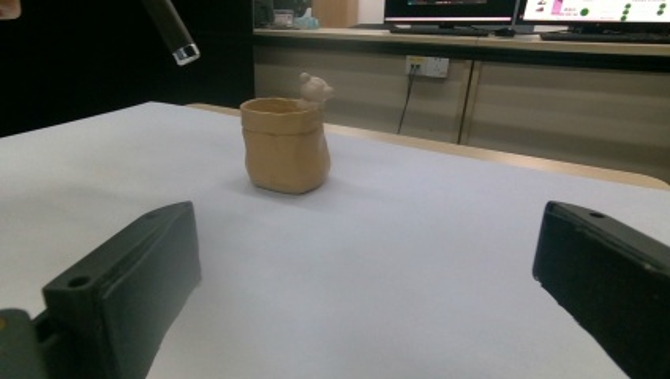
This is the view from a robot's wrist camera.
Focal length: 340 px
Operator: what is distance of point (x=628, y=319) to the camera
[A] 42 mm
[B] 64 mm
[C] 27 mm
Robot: B
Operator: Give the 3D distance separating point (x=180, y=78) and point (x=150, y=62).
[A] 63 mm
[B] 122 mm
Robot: B
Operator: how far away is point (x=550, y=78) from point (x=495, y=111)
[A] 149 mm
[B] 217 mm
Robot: B
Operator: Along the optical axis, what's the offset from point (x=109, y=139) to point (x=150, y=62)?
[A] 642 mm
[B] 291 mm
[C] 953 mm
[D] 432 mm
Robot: A
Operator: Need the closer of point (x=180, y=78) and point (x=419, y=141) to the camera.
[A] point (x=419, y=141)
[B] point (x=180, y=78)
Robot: A
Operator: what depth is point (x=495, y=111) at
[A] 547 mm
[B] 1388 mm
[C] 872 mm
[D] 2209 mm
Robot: B
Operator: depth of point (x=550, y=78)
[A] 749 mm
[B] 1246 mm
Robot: B
